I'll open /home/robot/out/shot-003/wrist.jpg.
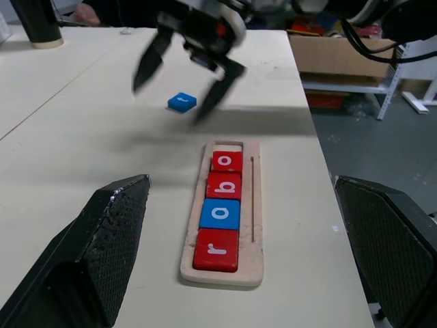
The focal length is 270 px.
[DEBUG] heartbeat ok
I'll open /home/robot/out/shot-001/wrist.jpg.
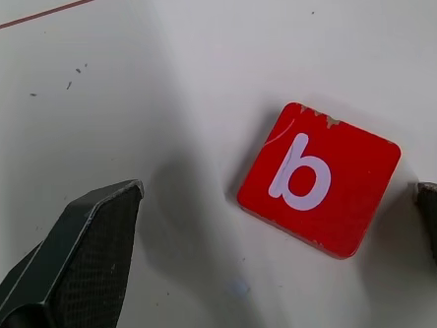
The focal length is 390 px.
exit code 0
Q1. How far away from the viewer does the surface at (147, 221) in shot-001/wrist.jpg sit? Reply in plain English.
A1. Somewhere near 10.7 cm.

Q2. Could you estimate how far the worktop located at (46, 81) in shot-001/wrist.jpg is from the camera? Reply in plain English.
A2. Around 12.5 cm.

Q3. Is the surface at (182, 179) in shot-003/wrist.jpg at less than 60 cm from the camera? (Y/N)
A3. Y

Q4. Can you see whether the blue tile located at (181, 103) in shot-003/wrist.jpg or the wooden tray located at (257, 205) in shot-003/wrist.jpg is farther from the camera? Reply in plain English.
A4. The blue tile is farther.

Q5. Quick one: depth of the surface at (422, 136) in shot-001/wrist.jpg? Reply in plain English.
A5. Looks like 11.1 cm.

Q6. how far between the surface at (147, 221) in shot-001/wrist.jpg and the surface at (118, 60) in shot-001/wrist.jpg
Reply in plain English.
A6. That's roughly 5.5 cm.

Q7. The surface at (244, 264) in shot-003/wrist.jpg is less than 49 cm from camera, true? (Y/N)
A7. Y

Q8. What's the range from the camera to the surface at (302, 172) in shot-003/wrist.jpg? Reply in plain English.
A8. I'd say 27.9 cm.

